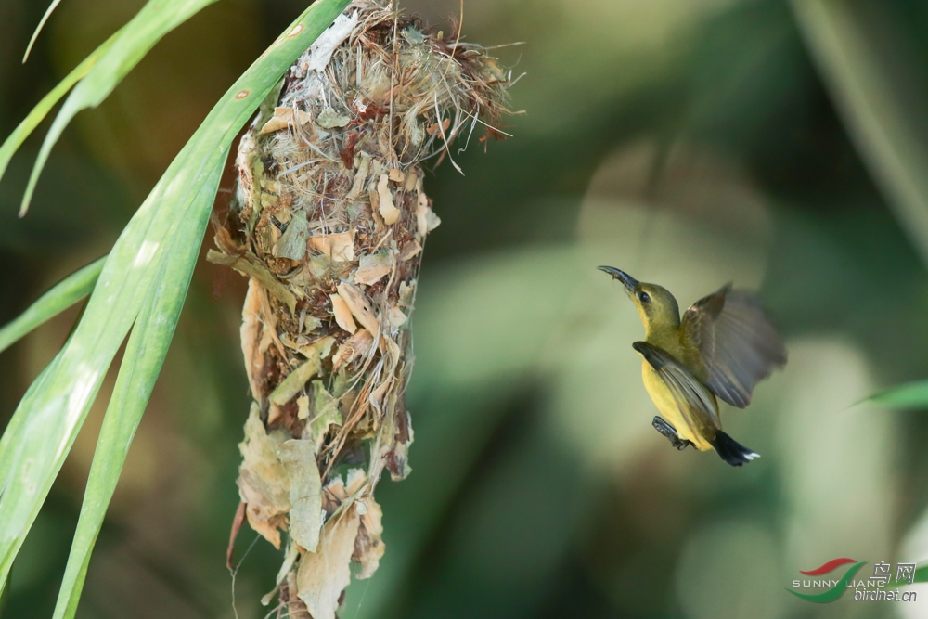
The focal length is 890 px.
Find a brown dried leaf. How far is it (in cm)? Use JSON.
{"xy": [252, 338], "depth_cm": 41.4}
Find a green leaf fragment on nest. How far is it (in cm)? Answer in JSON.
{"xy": [255, 275], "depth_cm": 38.3}
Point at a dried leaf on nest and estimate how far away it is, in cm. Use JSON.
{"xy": [263, 478], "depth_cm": 39.2}
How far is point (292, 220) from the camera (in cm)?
38.5
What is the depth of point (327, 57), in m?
0.392
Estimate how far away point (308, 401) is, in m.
0.396
